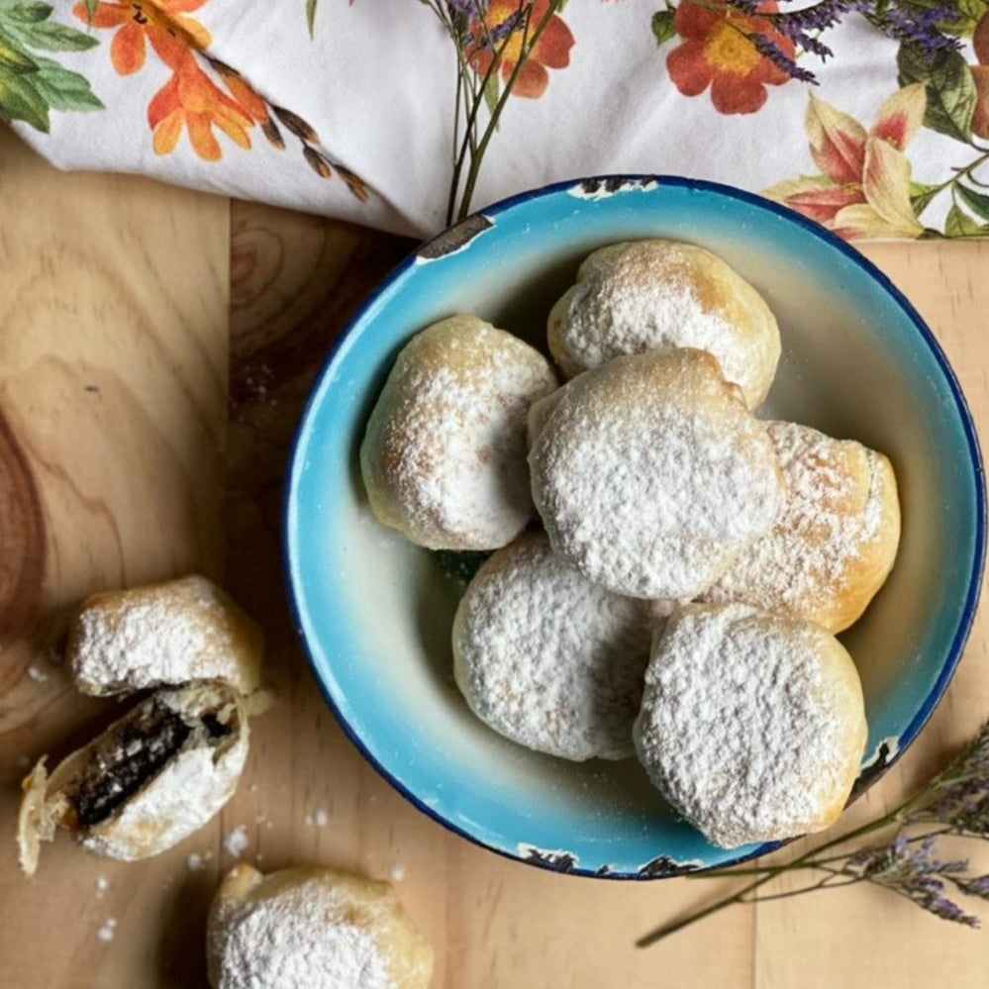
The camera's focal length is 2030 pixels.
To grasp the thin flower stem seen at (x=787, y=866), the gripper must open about 0.2 cm.
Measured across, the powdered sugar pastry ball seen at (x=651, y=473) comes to 5.7 cm.
